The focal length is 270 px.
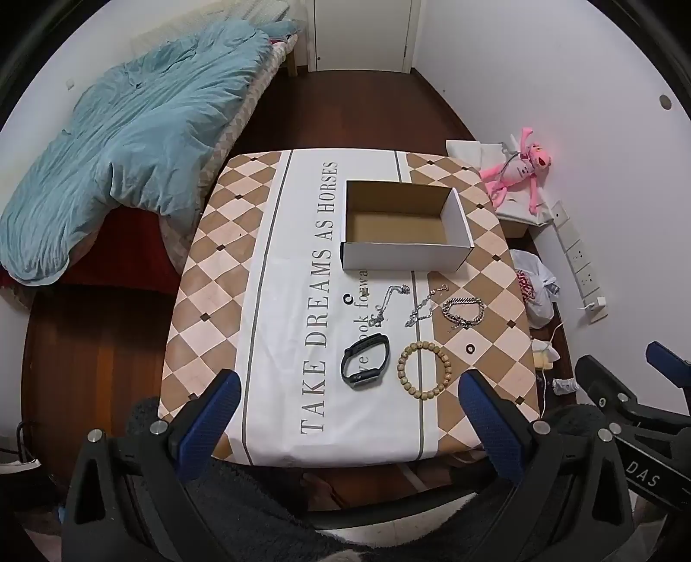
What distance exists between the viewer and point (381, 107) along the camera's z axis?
1412mm

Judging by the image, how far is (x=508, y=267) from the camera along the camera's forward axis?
0.40 meters

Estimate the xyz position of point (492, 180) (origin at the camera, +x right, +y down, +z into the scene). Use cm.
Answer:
(55.4, -43.1, 83.8)

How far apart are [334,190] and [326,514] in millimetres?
530

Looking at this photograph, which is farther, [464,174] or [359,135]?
[359,135]

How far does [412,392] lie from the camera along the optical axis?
0.31 meters

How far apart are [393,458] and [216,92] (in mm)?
872

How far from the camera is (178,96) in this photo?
1.596 feet

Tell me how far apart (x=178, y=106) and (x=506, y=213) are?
102.8 centimetres

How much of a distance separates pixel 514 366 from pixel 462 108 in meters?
1.57

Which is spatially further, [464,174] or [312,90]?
[312,90]

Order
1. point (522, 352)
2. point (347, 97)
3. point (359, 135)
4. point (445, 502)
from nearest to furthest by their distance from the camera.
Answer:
point (445, 502) < point (522, 352) < point (359, 135) < point (347, 97)

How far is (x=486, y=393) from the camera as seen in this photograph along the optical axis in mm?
85

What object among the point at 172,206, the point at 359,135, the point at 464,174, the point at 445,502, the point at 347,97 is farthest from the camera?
the point at 347,97

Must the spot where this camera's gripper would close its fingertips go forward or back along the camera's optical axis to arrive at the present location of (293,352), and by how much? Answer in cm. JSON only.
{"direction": "forward", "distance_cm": 20.4}

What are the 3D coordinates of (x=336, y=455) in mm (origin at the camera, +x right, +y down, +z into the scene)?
(-14, 199, 282)

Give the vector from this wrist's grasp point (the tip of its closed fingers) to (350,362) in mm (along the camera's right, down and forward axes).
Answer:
(4, 53, 202)

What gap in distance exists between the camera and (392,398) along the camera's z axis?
31.3cm

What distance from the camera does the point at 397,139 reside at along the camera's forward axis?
4.097 feet

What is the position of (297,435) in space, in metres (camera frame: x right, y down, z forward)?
(-0.063, 0.174, 0.289)

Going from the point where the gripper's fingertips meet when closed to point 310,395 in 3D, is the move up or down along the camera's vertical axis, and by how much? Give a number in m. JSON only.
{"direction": "down", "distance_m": 0.092}

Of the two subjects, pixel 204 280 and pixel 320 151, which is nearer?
pixel 204 280

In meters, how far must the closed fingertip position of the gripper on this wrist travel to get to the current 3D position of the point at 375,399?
0.21

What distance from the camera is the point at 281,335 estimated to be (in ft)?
1.13

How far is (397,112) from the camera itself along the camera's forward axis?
1395 mm

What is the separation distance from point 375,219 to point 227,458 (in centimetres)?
42.4

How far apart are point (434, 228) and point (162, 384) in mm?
496
